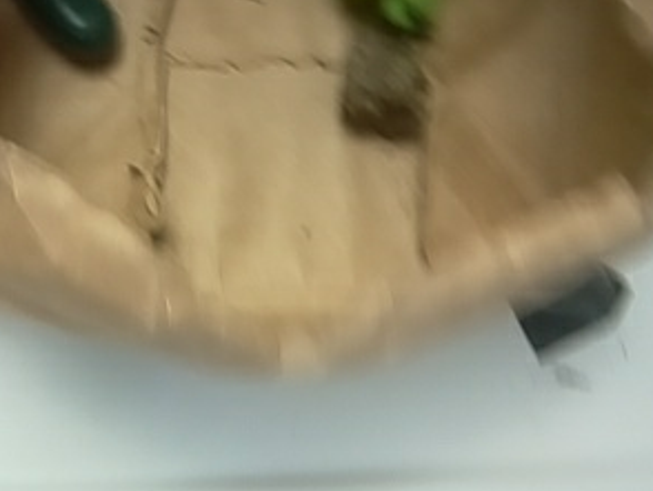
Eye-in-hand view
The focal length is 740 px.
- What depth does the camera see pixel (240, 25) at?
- 29.1 cm
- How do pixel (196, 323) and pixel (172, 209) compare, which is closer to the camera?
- pixel (196, 323)
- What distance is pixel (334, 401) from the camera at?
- 27.9 cm
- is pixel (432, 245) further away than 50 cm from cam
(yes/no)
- no
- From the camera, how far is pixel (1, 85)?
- 26.5 cm
